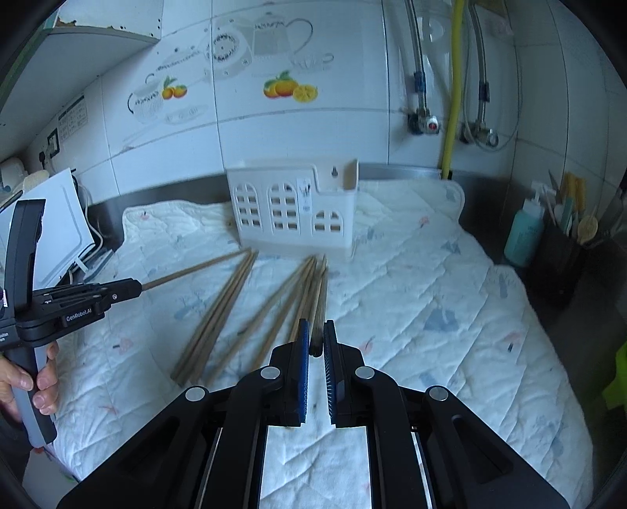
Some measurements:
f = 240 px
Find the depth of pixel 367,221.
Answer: roughly 44.8 cm
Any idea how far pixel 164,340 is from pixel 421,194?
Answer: roughly 48.6 cm
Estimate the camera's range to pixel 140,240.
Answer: roughly 46.7 cm
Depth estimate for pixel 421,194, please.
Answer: roughly 42.1 cm
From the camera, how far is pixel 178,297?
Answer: roughly 30.2 cm
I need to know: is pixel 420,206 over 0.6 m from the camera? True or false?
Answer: false
